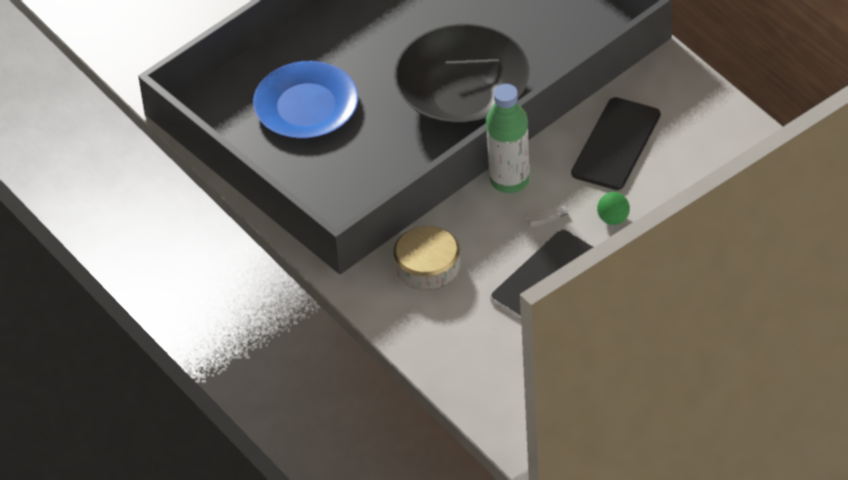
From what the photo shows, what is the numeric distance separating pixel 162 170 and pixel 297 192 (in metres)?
1.275

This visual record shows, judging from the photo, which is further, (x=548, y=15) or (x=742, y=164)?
(x=548, y=15)

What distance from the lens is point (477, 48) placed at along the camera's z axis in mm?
4568

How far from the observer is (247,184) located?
173.93 inches

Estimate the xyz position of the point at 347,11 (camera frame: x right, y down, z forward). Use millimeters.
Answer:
(-105, -314, 4659)

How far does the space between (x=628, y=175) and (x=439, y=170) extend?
0.252 metres

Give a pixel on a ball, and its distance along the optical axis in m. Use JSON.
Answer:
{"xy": [613, 208], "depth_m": 4.351}

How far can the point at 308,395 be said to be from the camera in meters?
5.355

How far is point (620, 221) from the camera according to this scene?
436.2 centimetres

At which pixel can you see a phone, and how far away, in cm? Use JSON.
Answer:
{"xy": [616, 143], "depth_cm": 446.4}

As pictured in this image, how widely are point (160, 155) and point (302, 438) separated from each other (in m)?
0.662

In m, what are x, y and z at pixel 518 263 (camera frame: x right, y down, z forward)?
(0.121, 0.030, 4.348)

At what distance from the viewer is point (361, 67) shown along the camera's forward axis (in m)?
4.587

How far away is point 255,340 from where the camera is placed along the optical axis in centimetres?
543.5

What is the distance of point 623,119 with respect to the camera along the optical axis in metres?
4.492

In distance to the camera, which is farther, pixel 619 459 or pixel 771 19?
pixel 771 19

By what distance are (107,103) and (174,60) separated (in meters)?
1.292

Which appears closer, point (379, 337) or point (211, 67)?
point (379, 337)

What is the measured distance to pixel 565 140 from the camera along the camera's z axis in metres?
4.484
